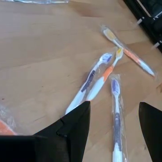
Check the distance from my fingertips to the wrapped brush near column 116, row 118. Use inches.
about 5.7 inches

